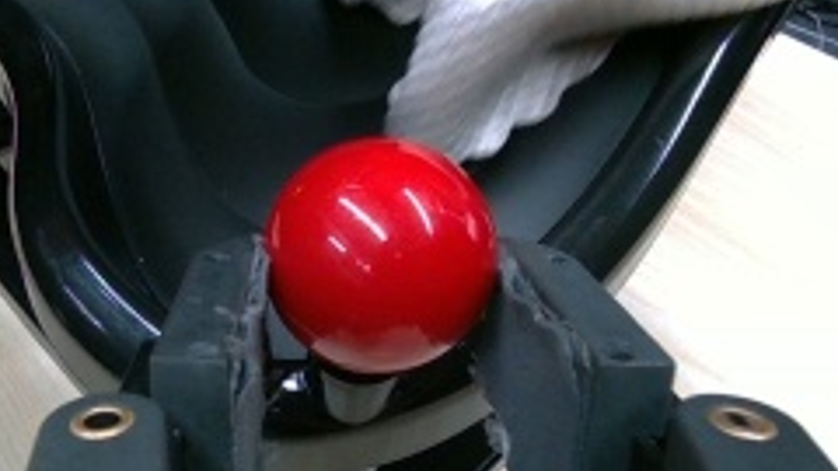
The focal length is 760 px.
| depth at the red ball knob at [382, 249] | 8.0 centimeters |
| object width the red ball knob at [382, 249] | 2.6 centimeters |
